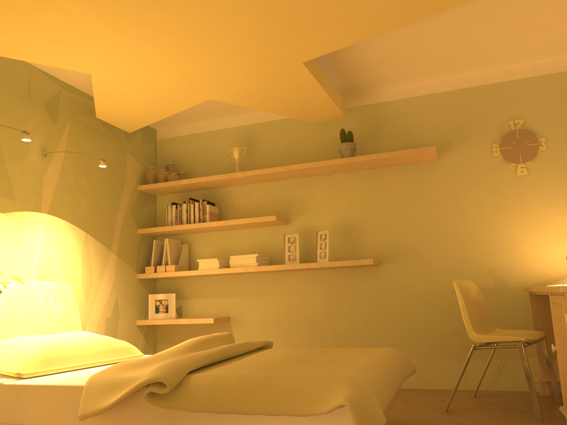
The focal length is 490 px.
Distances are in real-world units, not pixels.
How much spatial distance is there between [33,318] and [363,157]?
254 cm

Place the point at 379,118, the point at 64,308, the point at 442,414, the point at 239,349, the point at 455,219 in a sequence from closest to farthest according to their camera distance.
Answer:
the point at 239,349
the point at 442,414
the point at 64,308
the point at 455,219
the point at 379,118

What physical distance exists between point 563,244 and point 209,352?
8.82 feet

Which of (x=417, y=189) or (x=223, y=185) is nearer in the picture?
(x=417, y=189)

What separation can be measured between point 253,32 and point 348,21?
0.52 metres

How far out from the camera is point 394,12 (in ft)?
8.36

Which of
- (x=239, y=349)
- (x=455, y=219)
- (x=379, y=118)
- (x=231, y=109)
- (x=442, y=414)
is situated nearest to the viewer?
(x=239, y=349)

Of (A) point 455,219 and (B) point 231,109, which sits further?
(B) point 231,109

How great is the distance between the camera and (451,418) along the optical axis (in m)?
2.80

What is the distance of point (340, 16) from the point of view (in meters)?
2.56

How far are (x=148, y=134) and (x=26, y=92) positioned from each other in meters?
1.41

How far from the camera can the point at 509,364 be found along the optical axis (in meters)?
3.51

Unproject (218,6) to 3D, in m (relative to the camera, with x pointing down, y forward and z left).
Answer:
(-1.02, 2.44, 0.32)

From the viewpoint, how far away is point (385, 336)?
3.83 meters

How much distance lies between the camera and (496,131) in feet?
12.4

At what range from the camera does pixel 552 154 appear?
3.62 metres

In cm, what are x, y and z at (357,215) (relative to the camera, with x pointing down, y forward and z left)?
(3, 404, -61)

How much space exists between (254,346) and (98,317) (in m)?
1.67

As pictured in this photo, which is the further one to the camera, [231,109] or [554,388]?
[231,109]

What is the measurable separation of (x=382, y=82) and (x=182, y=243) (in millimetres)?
2278

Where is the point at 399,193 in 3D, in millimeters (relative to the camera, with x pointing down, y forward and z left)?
(-149, 3954, -934)

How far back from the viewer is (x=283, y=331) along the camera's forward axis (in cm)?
412

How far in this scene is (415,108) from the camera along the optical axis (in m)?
4.01
